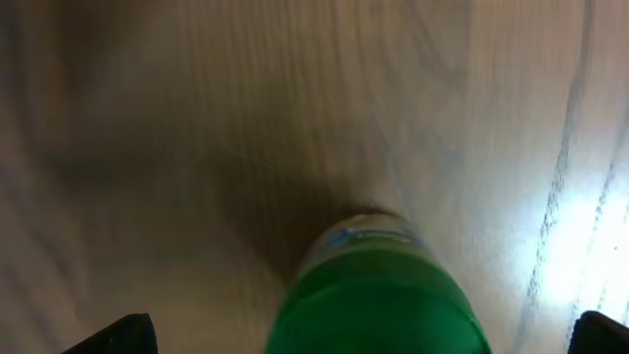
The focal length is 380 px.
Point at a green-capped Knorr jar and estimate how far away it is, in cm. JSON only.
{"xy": [378, 352], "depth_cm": 9.7}
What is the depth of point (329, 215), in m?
0.18
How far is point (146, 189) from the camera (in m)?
0.17
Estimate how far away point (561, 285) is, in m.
0.18
